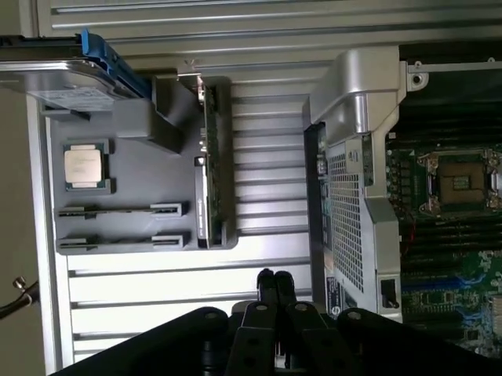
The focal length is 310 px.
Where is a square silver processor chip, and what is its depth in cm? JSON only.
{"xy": [82, 158], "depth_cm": 35.0}
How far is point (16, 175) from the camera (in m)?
1.264
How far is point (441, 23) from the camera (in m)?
0.364
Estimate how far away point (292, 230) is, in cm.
37.6
